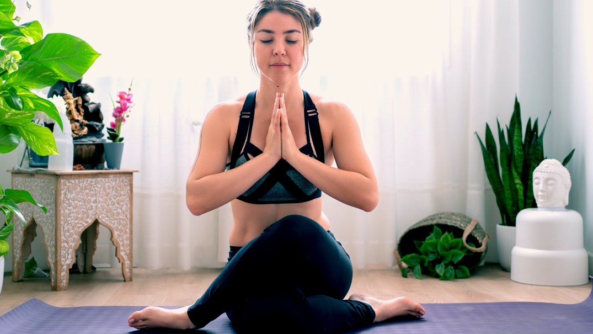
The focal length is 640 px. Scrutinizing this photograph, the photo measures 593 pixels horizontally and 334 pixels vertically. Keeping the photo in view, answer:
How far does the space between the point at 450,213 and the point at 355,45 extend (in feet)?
3.37

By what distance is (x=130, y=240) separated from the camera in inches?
121

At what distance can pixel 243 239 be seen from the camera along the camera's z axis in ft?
7.01

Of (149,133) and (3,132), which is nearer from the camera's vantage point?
(3,132)

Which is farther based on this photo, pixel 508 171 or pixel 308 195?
pixel 508 171

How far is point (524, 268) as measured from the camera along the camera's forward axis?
9.85 ft

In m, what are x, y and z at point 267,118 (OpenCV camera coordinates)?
(-0.10, -0.17, 2.19)

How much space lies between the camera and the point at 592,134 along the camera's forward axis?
314 centimetres

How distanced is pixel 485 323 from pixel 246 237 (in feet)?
2.76

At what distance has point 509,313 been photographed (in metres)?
2.30

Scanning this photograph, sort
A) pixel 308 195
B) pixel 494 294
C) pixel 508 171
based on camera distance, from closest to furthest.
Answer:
1. pixel 308 195
2. pixel 494 294
3. pixel 508 171

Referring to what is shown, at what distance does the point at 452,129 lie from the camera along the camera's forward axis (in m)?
3.55

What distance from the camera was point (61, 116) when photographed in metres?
2.86

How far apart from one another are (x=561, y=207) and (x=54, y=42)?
2.33 m

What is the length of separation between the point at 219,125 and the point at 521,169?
1.83 metres

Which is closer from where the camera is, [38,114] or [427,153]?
[38,114]

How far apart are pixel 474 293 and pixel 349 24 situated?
1.57 metres

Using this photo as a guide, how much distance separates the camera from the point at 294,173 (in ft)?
6.92

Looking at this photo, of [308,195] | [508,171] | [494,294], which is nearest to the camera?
[308,195]

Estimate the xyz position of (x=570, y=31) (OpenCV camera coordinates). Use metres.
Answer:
(1.42, -0.71, 3.39)

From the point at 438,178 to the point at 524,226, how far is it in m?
0.62

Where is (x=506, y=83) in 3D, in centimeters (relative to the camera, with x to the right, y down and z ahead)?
(113, -45, 350)

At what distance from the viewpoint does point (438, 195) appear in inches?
139
